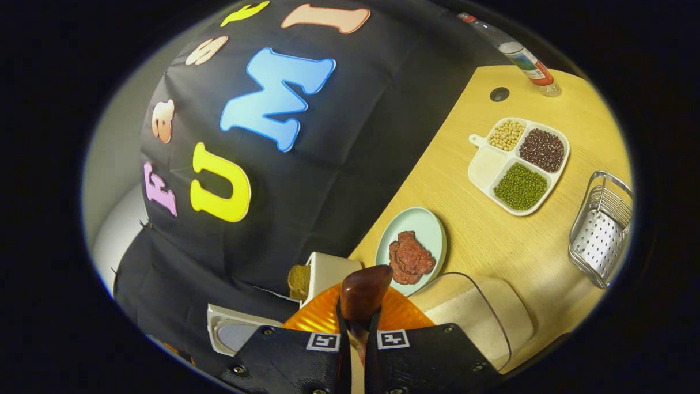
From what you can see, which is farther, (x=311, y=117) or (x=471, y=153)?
(x=311, y=117)

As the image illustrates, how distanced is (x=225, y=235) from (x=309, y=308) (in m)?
0.766

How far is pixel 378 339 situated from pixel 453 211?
0.299 metres

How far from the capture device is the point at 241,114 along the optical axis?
45.8cm

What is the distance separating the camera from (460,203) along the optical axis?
28.8 cm

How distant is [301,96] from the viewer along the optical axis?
1.452 feet

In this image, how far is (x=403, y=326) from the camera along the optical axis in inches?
2.78

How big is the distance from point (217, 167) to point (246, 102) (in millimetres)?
285

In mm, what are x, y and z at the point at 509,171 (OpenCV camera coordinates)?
(235, -47, 195)

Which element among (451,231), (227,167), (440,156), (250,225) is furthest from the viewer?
(250,225)

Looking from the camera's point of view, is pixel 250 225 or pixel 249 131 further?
pixel 250 225

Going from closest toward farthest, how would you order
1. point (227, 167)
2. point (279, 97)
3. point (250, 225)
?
1. point (279, 97)
2. point (227, 167)
3. point (250, 225)

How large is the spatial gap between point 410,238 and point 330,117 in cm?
41.2

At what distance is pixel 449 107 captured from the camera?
1.435ft

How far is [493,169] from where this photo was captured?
0.226 m

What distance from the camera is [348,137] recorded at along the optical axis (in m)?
0.504

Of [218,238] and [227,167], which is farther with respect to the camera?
[218,238]

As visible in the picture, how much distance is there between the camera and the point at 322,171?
1.822 feet

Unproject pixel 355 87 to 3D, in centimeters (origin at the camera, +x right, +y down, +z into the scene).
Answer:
(1.1, -34.4, 42.9)

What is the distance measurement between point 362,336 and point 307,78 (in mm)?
597

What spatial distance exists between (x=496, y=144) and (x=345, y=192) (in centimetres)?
45.5

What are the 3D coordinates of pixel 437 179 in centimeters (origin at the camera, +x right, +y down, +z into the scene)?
(19.2, -4.5, 37.2)

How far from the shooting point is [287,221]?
0.641 m
